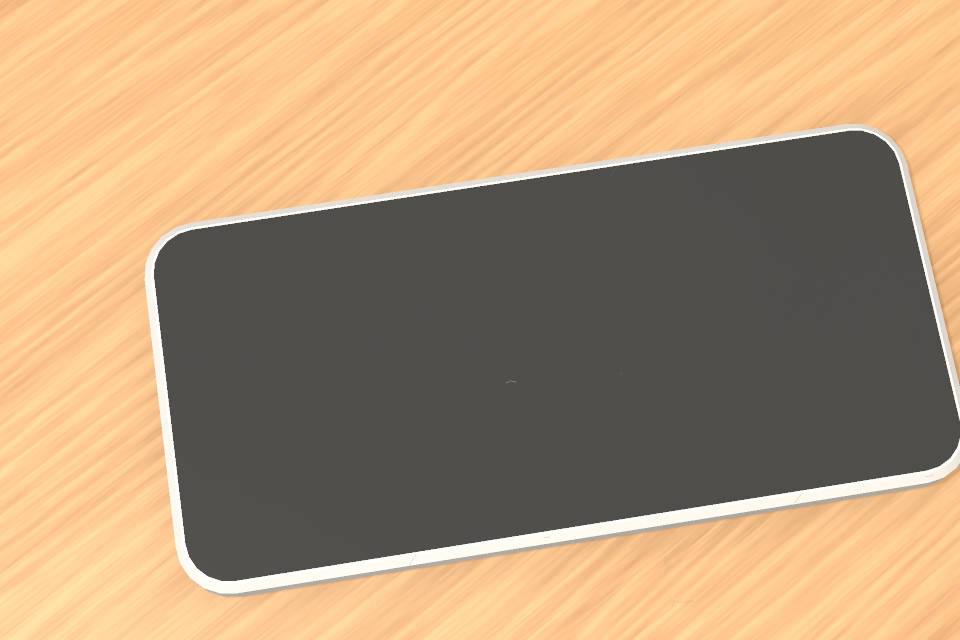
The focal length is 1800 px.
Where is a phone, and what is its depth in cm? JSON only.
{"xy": [548, 359], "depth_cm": 32.9}
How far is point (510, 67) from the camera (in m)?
0.35
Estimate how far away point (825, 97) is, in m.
0.35
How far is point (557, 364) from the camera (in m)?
0.33
